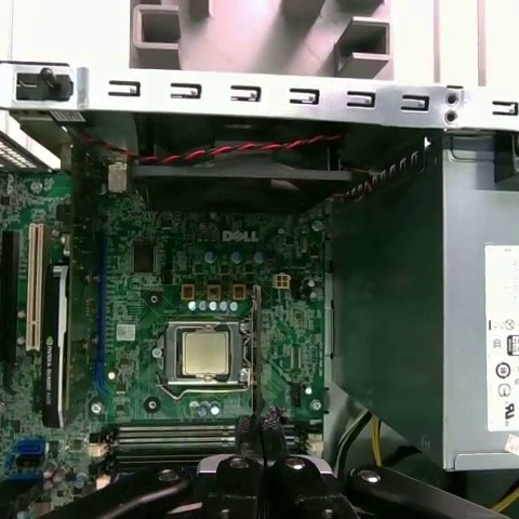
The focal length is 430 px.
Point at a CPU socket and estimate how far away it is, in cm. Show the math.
Pixel: (203, 350)
Edges: (163, 355), (243, 355)
Size in pixels = 243 − 163 = 80 px
Real size ≈ 5.7 cm
Depth = focal length × real size / size in pixels = 430 × 5.7 / 80 = 30.6 cm
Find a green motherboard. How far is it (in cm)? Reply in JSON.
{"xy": [170, 296], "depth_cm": 30.9}
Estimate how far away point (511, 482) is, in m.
0.27
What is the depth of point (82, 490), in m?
0.30
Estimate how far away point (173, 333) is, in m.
0.30
